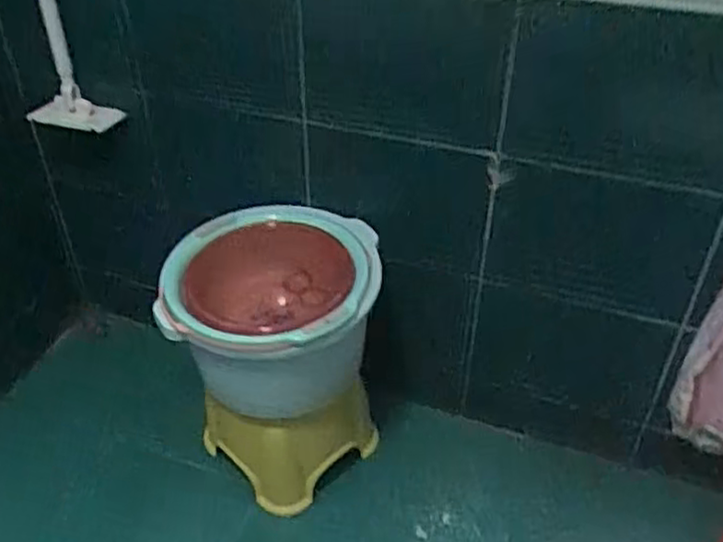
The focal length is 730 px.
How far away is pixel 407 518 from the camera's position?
4.973 ft

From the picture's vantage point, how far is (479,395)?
151.5 centimetres

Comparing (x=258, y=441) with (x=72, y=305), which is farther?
(x=72, y=305)

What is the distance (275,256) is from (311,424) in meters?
0.374

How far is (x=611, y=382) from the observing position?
141.2 centimetres

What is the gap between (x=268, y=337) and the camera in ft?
3.567

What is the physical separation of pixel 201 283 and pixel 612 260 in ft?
2.412

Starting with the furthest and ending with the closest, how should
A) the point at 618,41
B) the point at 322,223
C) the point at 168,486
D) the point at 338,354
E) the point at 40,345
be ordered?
the point at 40,345
the point at 168,486
the point at 322,223
the point at 338,354
the point at 618,41

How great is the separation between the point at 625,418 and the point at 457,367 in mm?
329

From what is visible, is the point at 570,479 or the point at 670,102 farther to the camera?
the point at 570,479

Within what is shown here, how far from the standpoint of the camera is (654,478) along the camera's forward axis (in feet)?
4.713

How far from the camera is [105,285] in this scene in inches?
64.16

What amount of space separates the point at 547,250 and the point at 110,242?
918 millimetres

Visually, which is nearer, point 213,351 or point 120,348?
point 213,351

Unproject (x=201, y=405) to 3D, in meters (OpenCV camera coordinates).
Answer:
(-0.352, 0.294, 1.577)

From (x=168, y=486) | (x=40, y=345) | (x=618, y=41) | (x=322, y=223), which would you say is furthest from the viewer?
(x=40, y=345)

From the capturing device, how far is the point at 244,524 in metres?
1.470

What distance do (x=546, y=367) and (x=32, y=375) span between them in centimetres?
116.0

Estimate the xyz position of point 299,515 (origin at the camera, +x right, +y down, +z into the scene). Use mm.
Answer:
(-124, 488, 1445)

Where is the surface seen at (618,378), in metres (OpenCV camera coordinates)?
(0.482, 0.203, 1.403)

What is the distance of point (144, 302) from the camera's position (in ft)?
5.275

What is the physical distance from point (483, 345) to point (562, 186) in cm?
40.4

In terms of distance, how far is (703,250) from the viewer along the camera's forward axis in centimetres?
122.2
